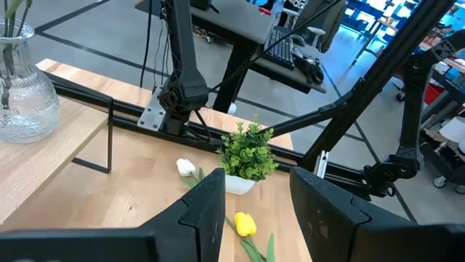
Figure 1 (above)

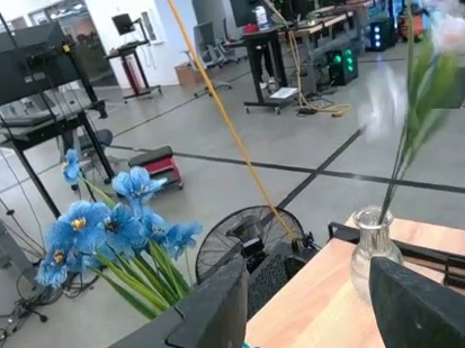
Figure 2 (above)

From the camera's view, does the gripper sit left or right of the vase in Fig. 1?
Right.
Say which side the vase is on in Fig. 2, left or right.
Right.
